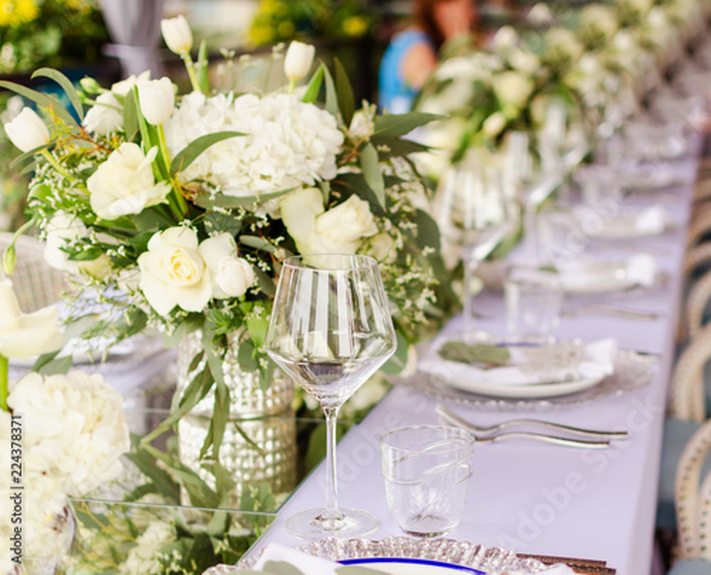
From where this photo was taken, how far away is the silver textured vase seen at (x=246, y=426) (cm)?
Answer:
159.2
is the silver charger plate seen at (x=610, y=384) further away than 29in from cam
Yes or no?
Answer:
yes
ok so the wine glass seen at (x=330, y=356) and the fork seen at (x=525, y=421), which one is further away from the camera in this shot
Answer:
fork
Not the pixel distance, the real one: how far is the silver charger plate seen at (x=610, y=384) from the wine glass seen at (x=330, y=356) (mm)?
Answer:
509
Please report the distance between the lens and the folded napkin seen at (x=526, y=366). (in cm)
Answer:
172.5
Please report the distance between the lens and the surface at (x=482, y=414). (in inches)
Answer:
65.0
